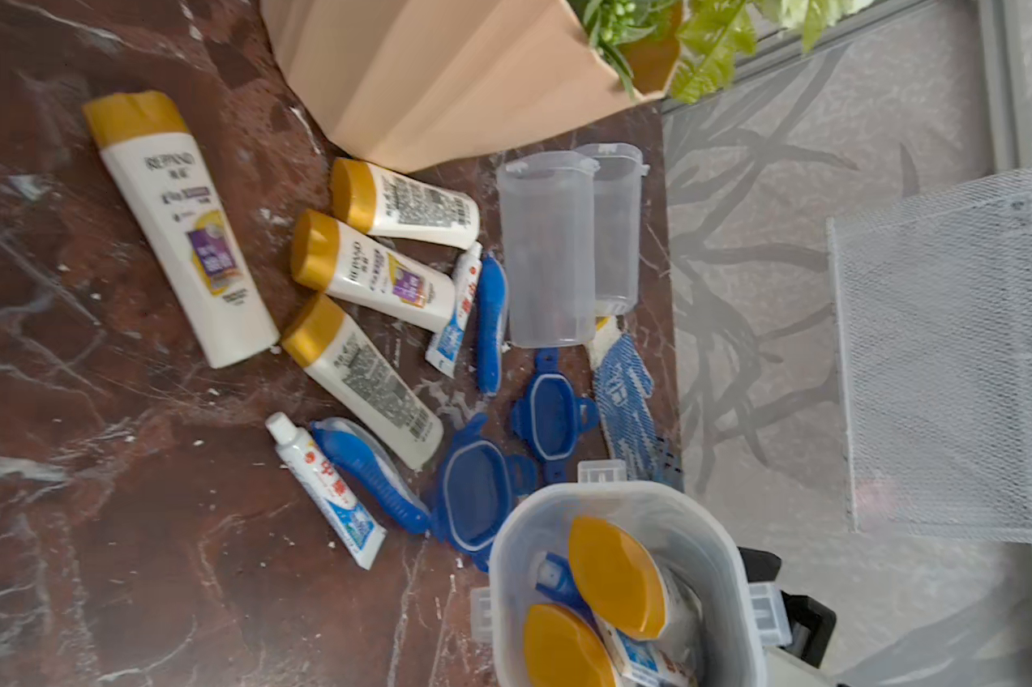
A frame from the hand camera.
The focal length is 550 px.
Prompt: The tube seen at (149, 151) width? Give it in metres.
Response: Around 0.037 metres.

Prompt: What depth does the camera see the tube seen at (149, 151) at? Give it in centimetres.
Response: Around 24.6 centimetres.

